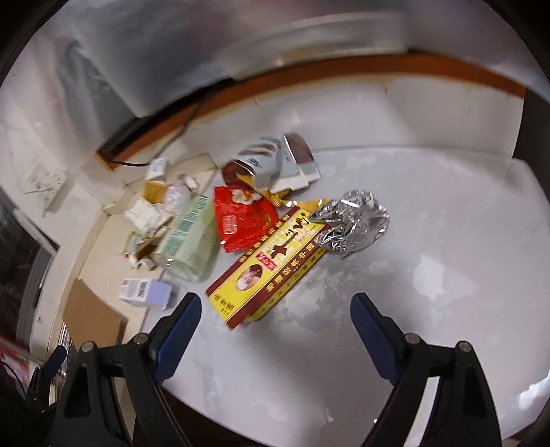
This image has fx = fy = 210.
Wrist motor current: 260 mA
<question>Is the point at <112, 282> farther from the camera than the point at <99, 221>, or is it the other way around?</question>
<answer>the point at <99, 221></answer>
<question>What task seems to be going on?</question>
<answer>Picking up or sorting litter</answer>
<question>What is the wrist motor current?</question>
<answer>The wrist motor current is 260 mA.</answer>
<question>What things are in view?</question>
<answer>Boxes, a red packet, crumpled foil, wrappers, a clear greenish container</answer>
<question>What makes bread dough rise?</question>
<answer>Gas produced by yeast</answer>
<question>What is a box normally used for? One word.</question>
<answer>Packaging</answer>
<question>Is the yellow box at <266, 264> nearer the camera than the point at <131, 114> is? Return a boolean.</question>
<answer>true</answer>
